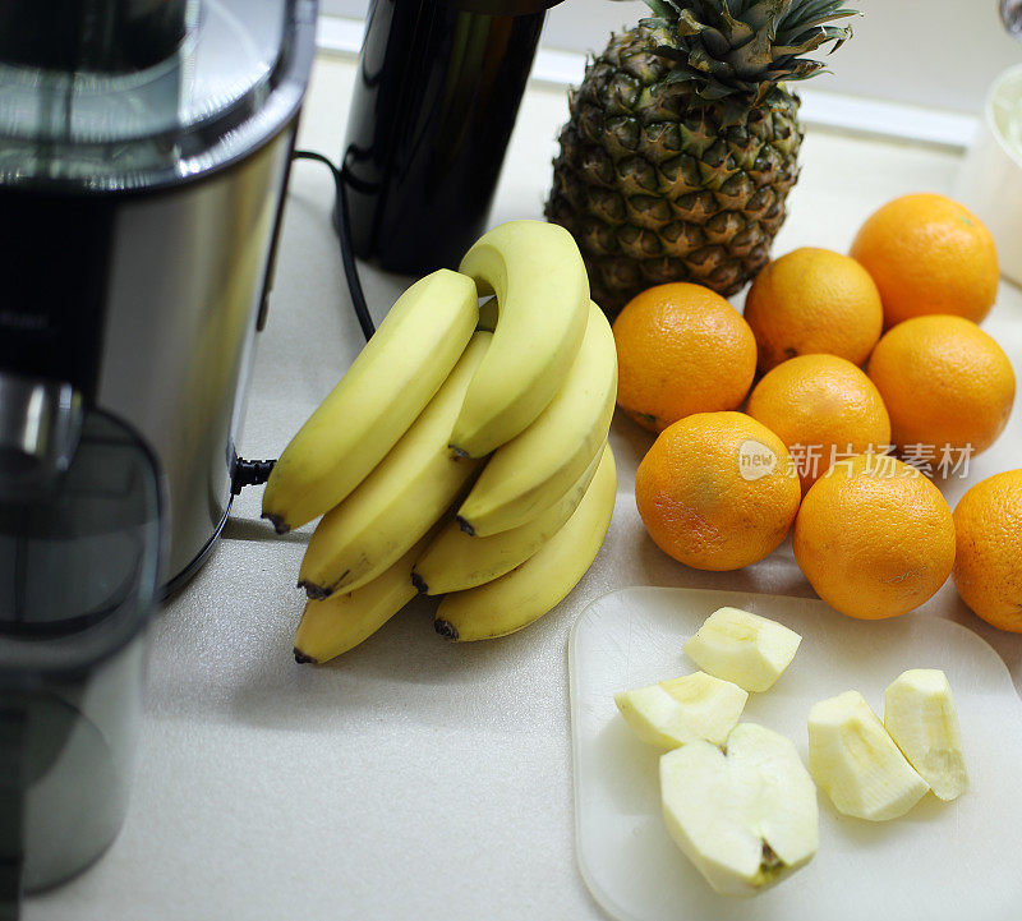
> the orange @ (717, 491) further than 0.39 m from cam
A. Yes
B. No
A
> Guess how far point (376, 648) is from the lens.
A. 0.799 m
B. 1.133 m
A
> Checking: how far is the bunch of yellow banana @ (459, 451) from my camera right now?
A. 1.074 m
B. 0.727 m
B
> is the cut fruit piece @ (741, 809) more distant from the lens than point (666, 68)
A. Yes
B. No
B
> does point (189, 156) sit closer to the lens than the single banana @ (395, 496) does
A. Yes
B. No
A
> I'd like the distance from the camera to point (426, 78).
A. 0.881 m
B. 1.750 m
A
> What distance is there between the single banana @ (395, 496) and the bunch of yellow banana @ (459, 451)?
A. 0.036 m
B. 0.008 m
C. 0.075 m
D. 0.017 m
A
